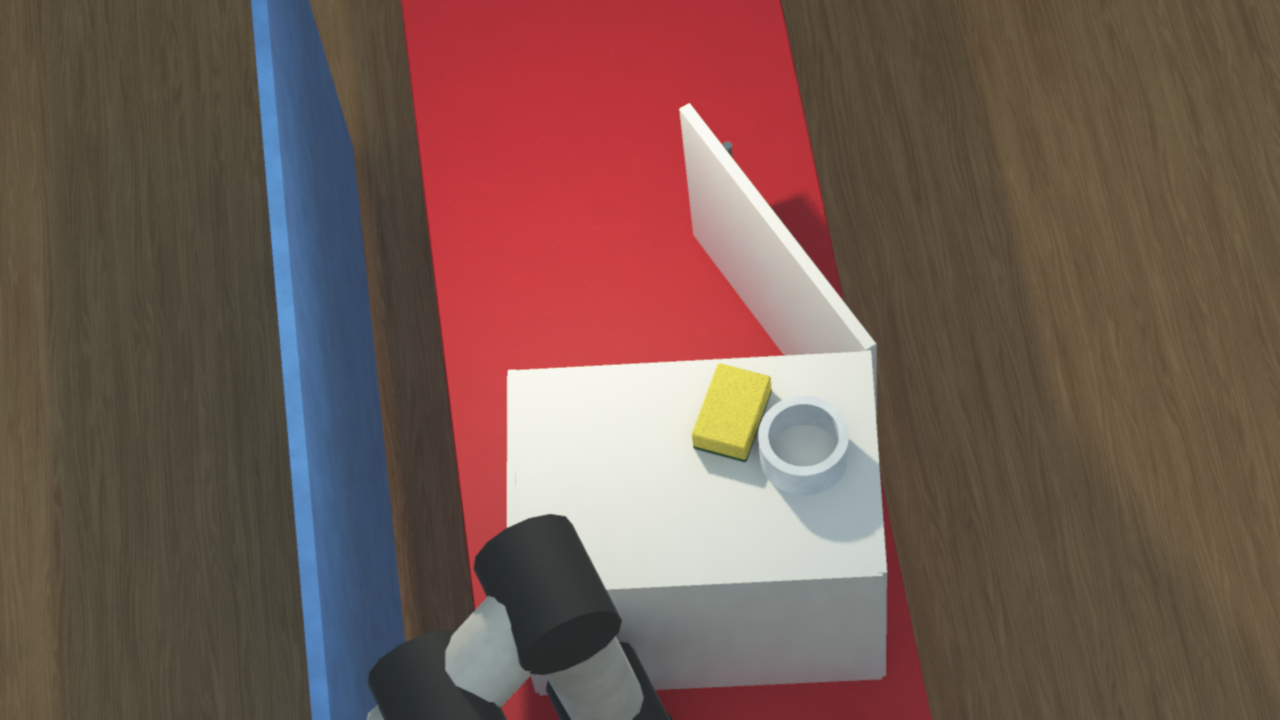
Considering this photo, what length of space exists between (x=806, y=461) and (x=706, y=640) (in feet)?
0.778

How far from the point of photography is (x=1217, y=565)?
151.28 inches

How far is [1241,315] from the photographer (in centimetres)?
404.1

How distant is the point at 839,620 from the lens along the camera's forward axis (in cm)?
291.5

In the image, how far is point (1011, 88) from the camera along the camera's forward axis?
427.8cm

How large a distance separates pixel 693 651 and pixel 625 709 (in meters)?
0.186

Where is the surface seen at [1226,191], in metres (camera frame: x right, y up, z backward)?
(0.914, 0.263, -4.152)

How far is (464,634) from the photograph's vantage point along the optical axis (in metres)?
2.574

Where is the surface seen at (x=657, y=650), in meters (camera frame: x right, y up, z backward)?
(0.020, -0.325, -2.977)

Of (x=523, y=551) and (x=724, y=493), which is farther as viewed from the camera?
(x=724, y=493)

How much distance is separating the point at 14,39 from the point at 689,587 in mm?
2132

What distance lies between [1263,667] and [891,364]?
0.716 metres

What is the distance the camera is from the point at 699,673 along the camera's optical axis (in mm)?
3036

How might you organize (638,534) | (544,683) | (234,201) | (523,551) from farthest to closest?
(234,201) → (544,683) → (638,534) → (523,551)

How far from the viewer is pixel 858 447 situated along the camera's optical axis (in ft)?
9.490

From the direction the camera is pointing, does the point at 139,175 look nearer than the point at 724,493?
No

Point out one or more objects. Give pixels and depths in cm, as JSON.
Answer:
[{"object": "sponge", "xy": [731, 412], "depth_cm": 288.9}]

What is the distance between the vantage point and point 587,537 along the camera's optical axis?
9.397ft
